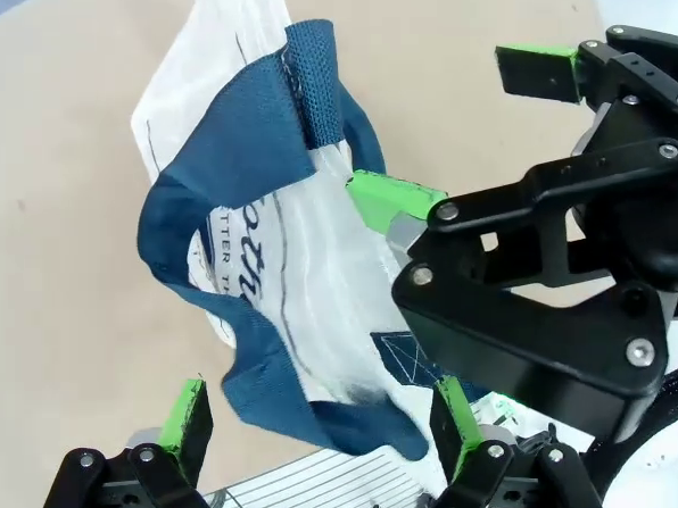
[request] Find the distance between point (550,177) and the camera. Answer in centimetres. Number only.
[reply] 8.7
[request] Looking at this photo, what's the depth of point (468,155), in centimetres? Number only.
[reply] 45.4
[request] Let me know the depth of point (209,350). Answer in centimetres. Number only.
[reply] 40.9
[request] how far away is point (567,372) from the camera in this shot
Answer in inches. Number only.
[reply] 2.6
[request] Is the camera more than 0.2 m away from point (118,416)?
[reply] yep
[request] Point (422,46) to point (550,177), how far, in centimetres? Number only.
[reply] 38.1
